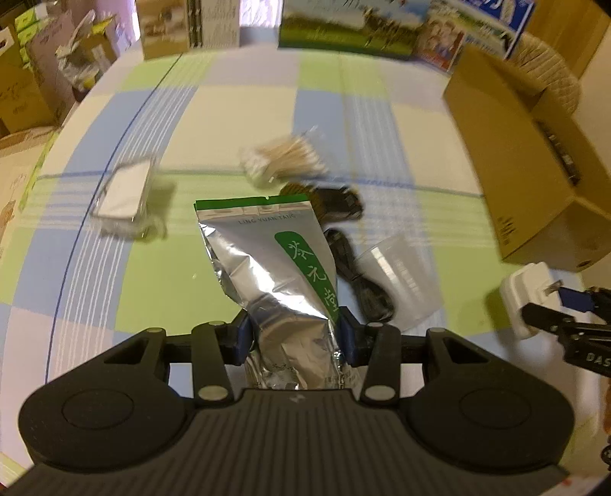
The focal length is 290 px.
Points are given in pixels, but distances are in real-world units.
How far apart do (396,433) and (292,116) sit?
0.361 meters

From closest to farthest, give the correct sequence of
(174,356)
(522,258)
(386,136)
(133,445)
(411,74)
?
(133,445) < (174,356) < (522,258) < (386,136) < (411,74)

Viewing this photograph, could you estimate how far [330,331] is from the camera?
5.02 inches

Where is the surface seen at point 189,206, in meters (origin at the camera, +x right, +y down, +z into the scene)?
(-0.106, -0.037, 0.265)

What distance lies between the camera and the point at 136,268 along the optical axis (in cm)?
22.7

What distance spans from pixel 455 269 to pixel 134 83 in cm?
52.8

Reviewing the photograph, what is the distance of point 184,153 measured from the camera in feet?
0.969

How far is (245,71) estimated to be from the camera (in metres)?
0.388

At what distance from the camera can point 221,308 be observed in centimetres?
22.1

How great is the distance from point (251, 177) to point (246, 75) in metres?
0.223

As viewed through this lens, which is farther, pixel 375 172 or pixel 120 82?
pixel 120 82

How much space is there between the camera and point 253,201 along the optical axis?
156 mm

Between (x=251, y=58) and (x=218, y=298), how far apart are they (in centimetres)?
40.7

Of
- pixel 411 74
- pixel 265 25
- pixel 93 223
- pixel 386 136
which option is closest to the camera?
pixel 93 223

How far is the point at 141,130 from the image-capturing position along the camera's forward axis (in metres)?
0.309

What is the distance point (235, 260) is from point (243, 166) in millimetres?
178

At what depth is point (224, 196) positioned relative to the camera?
274 mm

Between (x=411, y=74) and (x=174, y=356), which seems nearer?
(x=174, y=356)

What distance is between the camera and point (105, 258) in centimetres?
22.7

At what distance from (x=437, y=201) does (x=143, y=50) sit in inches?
21.12

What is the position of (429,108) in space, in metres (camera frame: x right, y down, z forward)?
(0.221, -0.226, 0.402)

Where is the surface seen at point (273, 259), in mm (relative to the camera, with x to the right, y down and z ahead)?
(-12, 8, 140)

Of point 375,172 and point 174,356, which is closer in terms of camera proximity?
point 174,356
